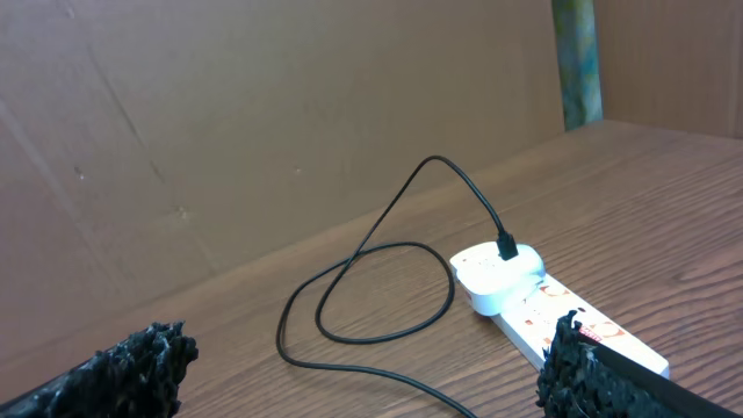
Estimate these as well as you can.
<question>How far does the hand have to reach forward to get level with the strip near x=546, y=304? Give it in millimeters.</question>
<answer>172 mm</answer>
